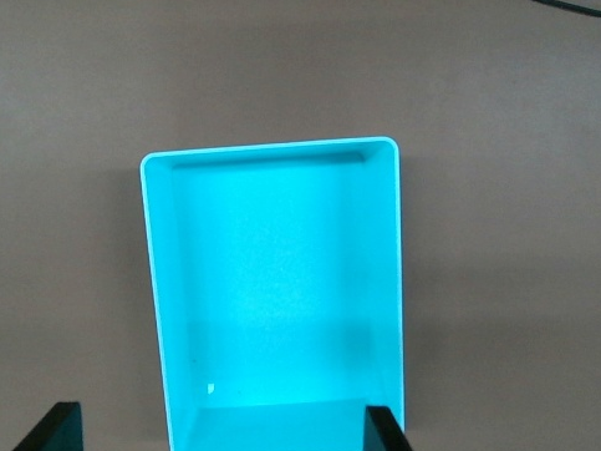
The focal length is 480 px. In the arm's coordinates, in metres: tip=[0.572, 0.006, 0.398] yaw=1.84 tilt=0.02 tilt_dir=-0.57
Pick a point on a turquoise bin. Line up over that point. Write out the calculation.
Turquoise bin: pixel (274, 238)
Spot straight below the gripper: (250, 247)
Gap right in the image ≈ 0.027 m
Gap up in the image ≈ 0.010 m
Image right, in the arm's axes = (cos(yaw), sin(yaw)) = (cos(1.84), sin(1.84)) = (-0.266, 0.964)
Image up, in the arm's axes = (-sin(yaw), cos(yaw)) = (-0.964, -0.266)
Move = gap right · image right + gap up · image up = 0.027 · (-0.266, 0.964) + 0.010 · (-0.964, -0.266) = (-0.017, 0.023) m
New position = tip + move = (0.572, 0.006) + (-0.017, 0.023) = (0.555, 0.029) m
Distance to move = √((-0.017)² + 0.023²) = 0.029 m
Lined up already (within 0.02 m)? 0.029 ≥ 0.02, so no
